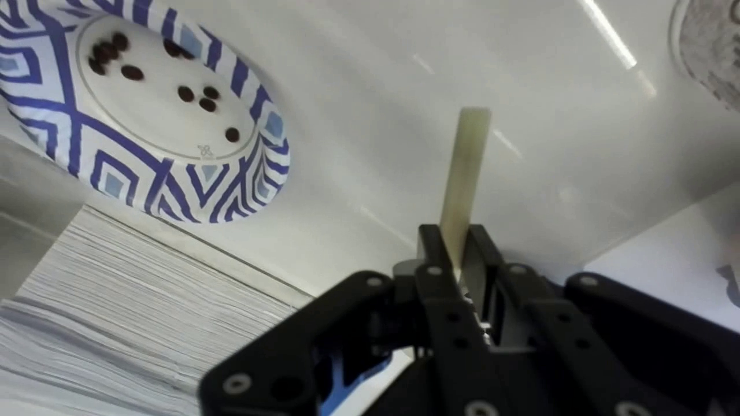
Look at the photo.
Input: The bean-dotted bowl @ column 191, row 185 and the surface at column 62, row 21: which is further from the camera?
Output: bean-dotted bowl @ column 191, row 185
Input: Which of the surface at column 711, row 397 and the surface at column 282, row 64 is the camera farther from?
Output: surface at column 282, row 64
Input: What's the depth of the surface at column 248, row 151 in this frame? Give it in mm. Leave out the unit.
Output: 269
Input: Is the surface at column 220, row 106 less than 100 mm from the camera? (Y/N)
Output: N.
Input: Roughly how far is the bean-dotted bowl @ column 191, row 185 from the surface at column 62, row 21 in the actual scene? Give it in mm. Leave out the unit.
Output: 114
